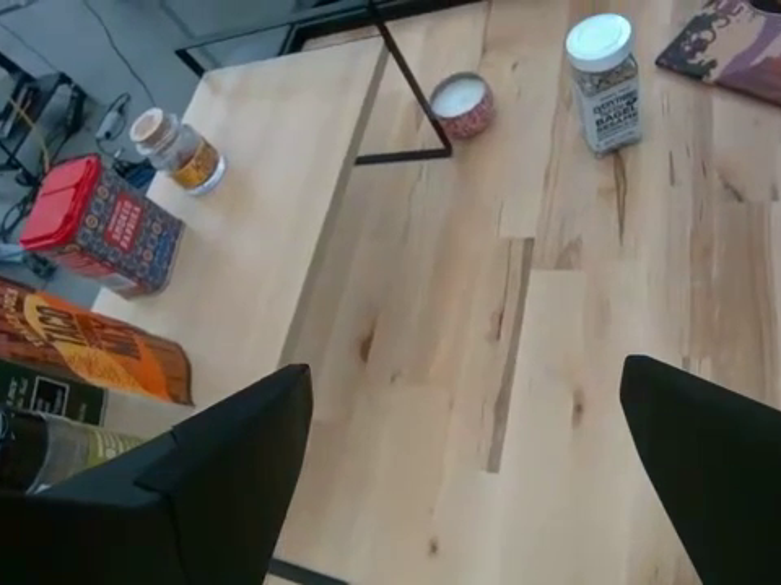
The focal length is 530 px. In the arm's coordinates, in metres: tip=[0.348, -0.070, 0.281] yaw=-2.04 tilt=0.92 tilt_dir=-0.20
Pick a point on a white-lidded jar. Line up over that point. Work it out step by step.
White-lidded jar: at (599, 43)
Going straight down, the gripper lands at: (583, 533)
Gap right in the image ≈ 0.068 m
Gap up in the image ≈ 0.307 m
Image right, in the arm's axes = (cos(yaw), sin(yaw)) = (cos(-2.04), sin(-2.04)) = (-0.452, -0.892)
Image up, in the arm's axes = (-sin(yaw), cos(yaw)) = (0.892, -0.452)
Move = gap right × image right + gap up × image up = 0.068 × (-0.452, -0.892) + 0.307 × (0.892, -0.452) = (0.243, -0.199) m
New position = tip + move = (0.348, -0.070) + (0.243, -0.199) = (0.591, -0.269) m
Length of the move = √(0.243² + (-0.199)²) = 0.314 m
Lined up already (within 0.02 m)? 0.314 ≥ 0.02, so no
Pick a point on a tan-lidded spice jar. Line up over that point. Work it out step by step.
Tan-lidded spice jar: at (168, 140)
Going straight down, the gripper lands at: (583, 533)
Gap right in the image ≈ -0.235 m
Gap up in the image ≈ 0.246 m
Image right, in the arm's axes = (cos(yaw), sin(yaw)) = (cos(-2.04), sin(-2.04)) = (-0.452, -0.892)
Image up, in the arm's axes = (-sin(yaw), cos(yaw)) = (0.892, -0.452)
Move = gap right × image right + gap up × image up = -0.235 × (-0.452, -0.892) + 0.246 × (0.892, -0.452) = (0.326, 0.098) m
New position = tip + move = (0.348, -0.070) + (0.326, 0.098) = (0.674, 0.028) m
Length of the move = √(0.326² + 0.098²) = 0.340 m
Lined up already (within 0.02 m)? 0.340 ≥ 0.02, so no
